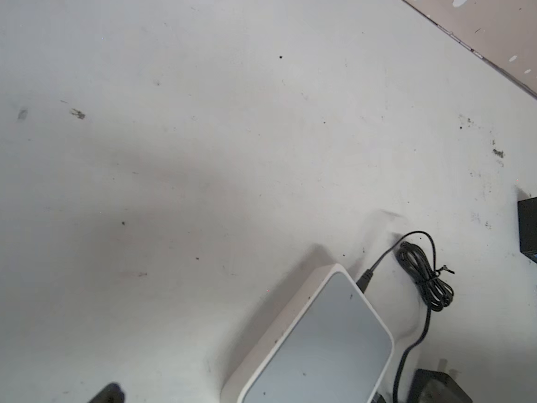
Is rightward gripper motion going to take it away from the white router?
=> no
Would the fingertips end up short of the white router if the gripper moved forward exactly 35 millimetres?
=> yes
